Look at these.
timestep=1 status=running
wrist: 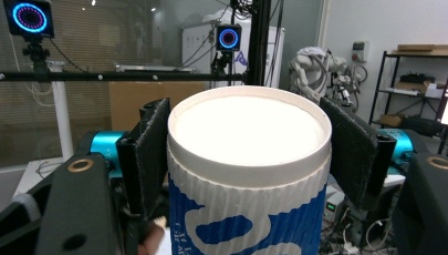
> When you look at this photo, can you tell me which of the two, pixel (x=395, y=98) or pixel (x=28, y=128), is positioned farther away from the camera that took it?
Pixel (x=395, y=98).
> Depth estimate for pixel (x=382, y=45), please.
9.6 ft.
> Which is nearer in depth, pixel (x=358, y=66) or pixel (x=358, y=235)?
Pixel (x=358, y=235).
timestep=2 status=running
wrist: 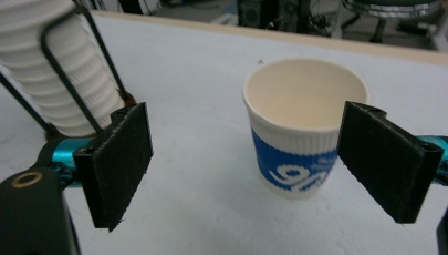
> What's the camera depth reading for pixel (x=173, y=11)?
8.5 ft.
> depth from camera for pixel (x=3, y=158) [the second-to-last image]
6.9 ft.
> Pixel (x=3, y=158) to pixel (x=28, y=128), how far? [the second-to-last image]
1.1 ft.
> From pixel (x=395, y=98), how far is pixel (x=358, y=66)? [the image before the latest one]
2.1 ft.
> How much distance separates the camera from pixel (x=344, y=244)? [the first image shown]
4.9 ft.
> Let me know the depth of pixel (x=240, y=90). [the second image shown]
1.0 ft.
